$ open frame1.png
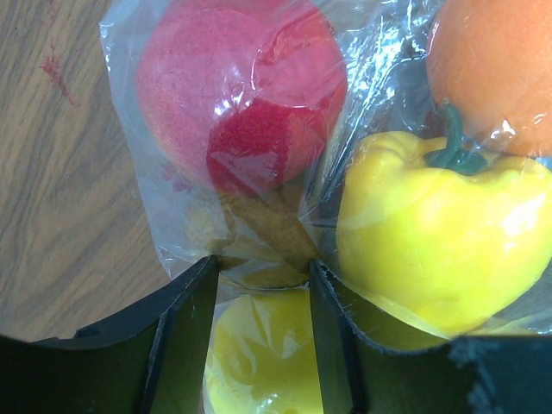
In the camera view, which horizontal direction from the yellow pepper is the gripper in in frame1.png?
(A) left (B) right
(A) left
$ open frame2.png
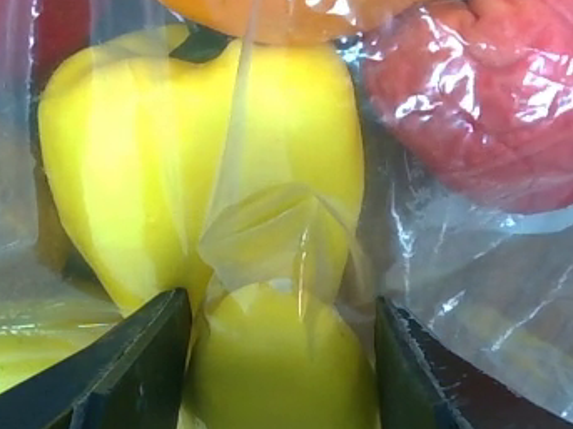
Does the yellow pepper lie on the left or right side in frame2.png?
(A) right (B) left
(B) left
